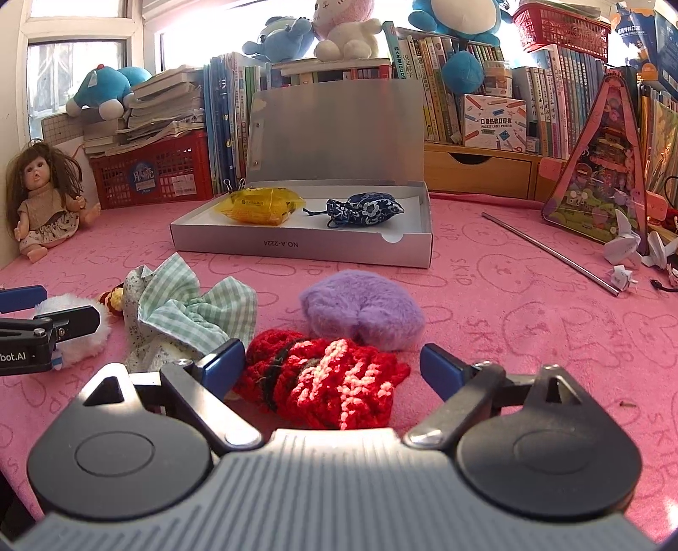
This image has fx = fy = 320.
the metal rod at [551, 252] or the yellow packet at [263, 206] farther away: the yellow packet
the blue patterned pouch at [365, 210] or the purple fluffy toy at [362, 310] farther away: the blue patterned pouch
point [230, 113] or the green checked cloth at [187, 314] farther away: point [230, 113]
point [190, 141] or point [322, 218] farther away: point [190, 141]
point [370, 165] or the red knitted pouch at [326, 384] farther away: point [370, 165]
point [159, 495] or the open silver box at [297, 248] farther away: the open silver box at [297, 248]
